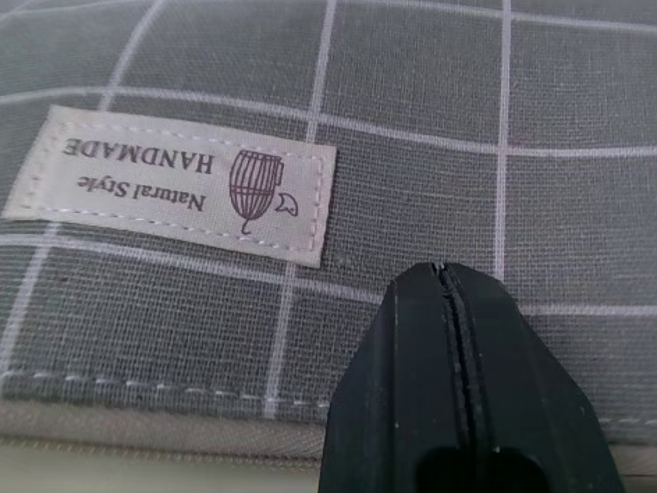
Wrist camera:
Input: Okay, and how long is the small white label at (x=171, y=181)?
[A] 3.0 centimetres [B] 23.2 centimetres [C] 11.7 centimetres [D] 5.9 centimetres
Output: [D] 5.9 centimetres
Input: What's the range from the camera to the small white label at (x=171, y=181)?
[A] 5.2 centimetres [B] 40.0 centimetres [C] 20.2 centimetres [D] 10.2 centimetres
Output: [D] 10.2 centimetres
